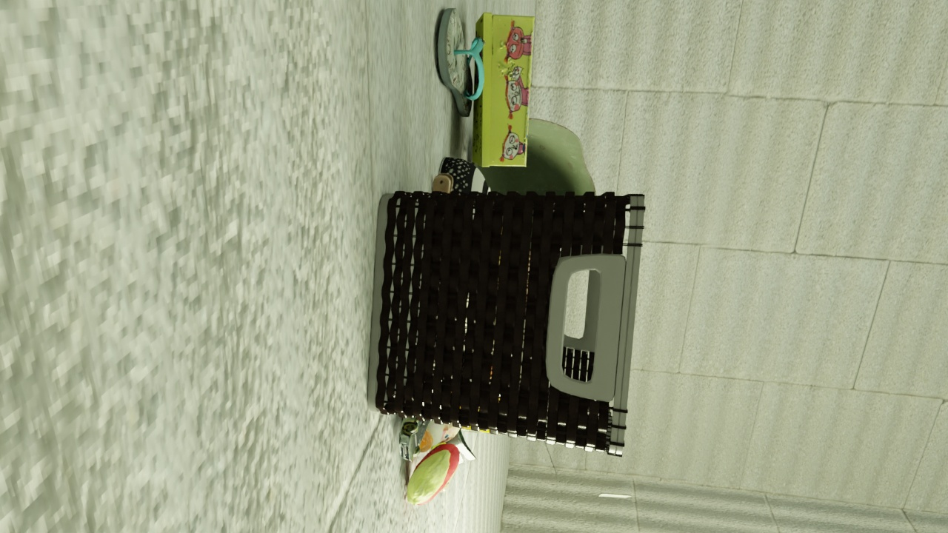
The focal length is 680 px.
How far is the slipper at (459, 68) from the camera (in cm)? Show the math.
Opposite edges: (457, 12), (457, 110)
Physical size across the view ~ 13.9 cm
Size in pixels = 110 - 12 = 98 px
Depth = focal length * physical size / size in pixels = 680 * 13.9 / 98 = 96.4 cm
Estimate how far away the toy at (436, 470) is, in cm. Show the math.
Opposite edges: (455, 445), (409, 502)
Physical size across the view ~ 9.7 cm
Size in pixels = sqrt((455 - 409)**2 + (502 - 445)**2) = 73 px
Depth = focal length * physical size / size in pixels = 680 * 9.7 / 73 = 90.4 cm
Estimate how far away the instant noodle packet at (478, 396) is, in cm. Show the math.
Opposite edges: (489, 355), (475, 431)
Physical size across the view ~ 15.3 cm
Size in pixels = sqrt((489 - 475)**2 + (431 - 355)**2) = 77 px
Depth = focal length * physical size / size in pixels = 680 * 15.3 / 77 = 135.1 cm
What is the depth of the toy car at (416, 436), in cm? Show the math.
Opposite edges: (420, 416), (404, 460)
Physical size across the view ~ 5.6 cm
Size in pixels = sqrt((420 - 404)**2 + (460 - 416)**2) = 47 px
Depth = focal length * physical size / size in pixels = 680 * 5.6 / 47 = 81.0 cm
